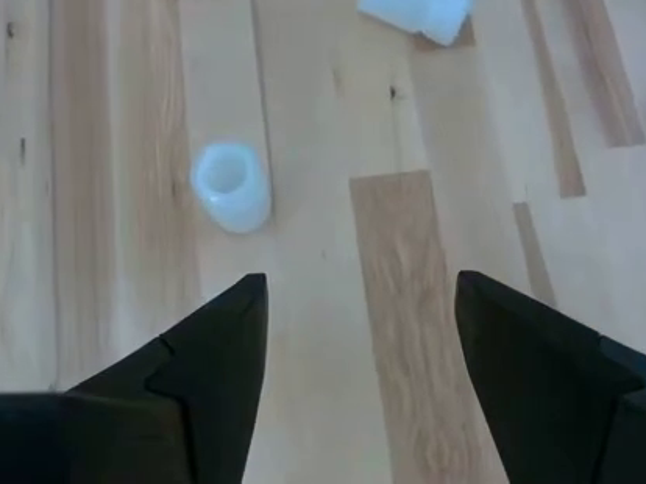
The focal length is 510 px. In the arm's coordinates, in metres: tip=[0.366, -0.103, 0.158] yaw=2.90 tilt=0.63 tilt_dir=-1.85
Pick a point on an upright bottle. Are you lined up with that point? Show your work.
Upright bottle: pixel (231, 186)
Going straight down, the gripper lands at: (327, 330)
Error right in the image ≈ -0.045 m
Error up in the image ≈ 0.061 m
Image right, in the arm's axes = (cos(yaw), sin(yaw)) = (cos(2.90), sin(2.90)) = (-0.971, 0.239)
Image up, in the arm's axes = (-sin(yaw), cos(yaw)) = (-0.239, -0.971)
Move = error right · image right + error up · image up = -0.045 · (-0.971, 0.239) + 0.061 · (-0.239, -0.971) = (0.029, -0.070) m
New position = tip + move = (0.366, -0.103) + (0.029, -0.070) = (0.395, -0.173) m
Length of the move = √(0.029² + (-0.070)²) = 0.076 m
Lined up (within 0.02 m)? 0.076 ≥ 0.02, so no
